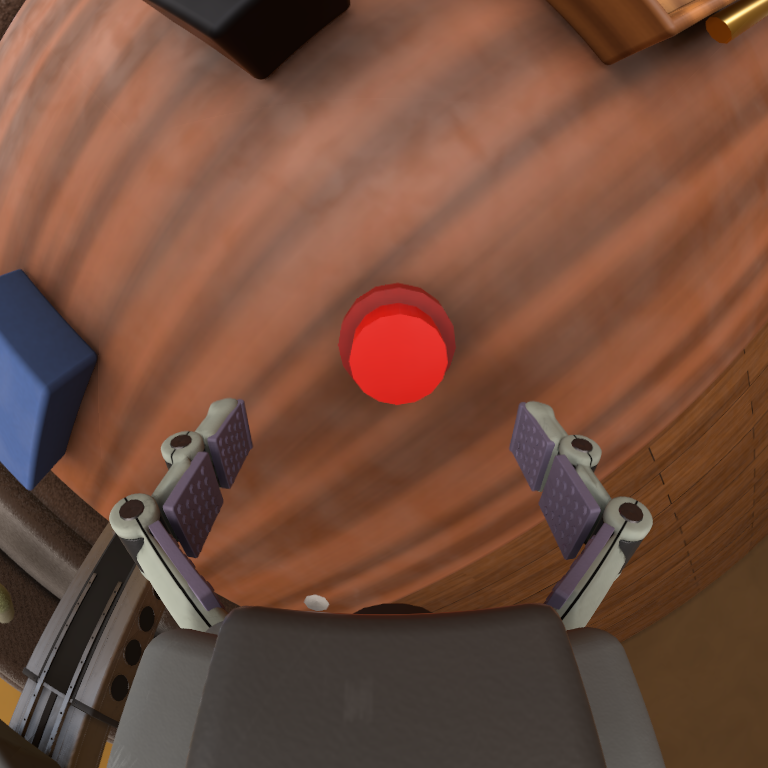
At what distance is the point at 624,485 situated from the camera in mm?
1293

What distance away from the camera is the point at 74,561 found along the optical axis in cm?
81.5

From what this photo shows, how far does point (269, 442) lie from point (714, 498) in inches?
93.72

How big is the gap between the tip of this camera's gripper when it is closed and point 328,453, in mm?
89

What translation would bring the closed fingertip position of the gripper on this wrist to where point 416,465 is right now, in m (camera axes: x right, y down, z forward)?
(0.021, 0.035, 0.082)

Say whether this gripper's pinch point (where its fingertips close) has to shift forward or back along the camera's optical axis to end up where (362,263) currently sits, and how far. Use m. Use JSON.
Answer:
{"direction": "forward", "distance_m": 0.027}

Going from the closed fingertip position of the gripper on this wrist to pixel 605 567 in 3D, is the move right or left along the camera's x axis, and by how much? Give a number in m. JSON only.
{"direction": "right", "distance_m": 0.054}

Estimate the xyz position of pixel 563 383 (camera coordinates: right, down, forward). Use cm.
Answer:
(10.5, 0.0, 19.5)

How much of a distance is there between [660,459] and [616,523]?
1.650 meters

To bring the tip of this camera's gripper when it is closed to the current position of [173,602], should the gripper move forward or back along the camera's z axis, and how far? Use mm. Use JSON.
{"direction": "back", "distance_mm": 78}

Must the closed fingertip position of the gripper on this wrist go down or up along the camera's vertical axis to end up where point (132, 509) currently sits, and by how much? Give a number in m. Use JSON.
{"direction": "down", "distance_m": 0.017}

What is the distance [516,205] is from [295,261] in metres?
0.110

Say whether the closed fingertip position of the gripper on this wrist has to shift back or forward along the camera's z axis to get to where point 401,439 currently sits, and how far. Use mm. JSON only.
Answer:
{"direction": "forward", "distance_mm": 73}

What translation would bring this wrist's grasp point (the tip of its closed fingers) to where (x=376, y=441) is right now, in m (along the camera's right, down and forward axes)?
(-0.004, 0.018, 0.074)

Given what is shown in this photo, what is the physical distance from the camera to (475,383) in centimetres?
19.6

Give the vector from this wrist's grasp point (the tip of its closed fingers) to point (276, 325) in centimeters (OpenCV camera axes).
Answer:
(-5.5, -4.6, 4.1)

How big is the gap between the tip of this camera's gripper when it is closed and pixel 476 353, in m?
0.076

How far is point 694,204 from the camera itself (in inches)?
5.56

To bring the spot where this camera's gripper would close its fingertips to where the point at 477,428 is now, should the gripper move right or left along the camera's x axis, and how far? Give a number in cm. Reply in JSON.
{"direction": "right", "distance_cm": 5.6}

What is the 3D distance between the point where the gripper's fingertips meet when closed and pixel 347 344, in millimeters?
36
